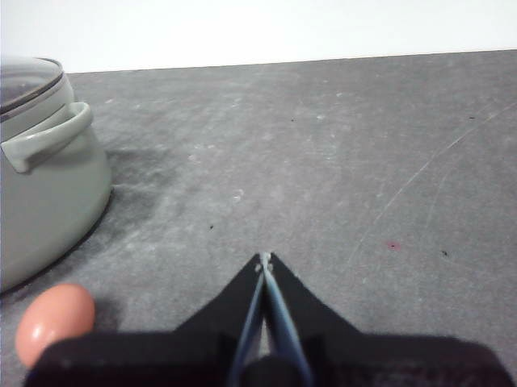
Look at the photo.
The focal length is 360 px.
Is it true that the egg @ (55, 322) is anywhere but the right half of the image?
yes

Scanning sideways across the image, starting from which edge, left or right, would the egg @ (55, 322) turn up later?
right

